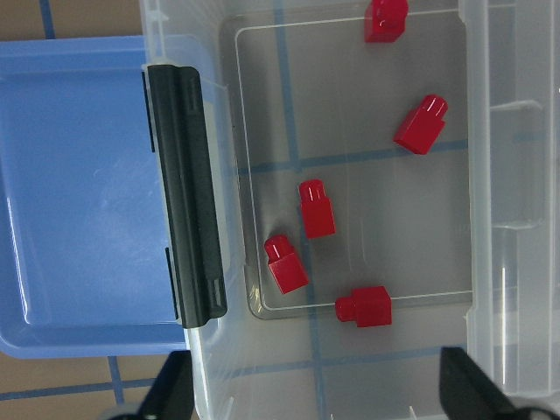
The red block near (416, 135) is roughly 4cm across.
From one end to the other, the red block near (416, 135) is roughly 6cm.
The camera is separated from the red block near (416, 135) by 40cm.
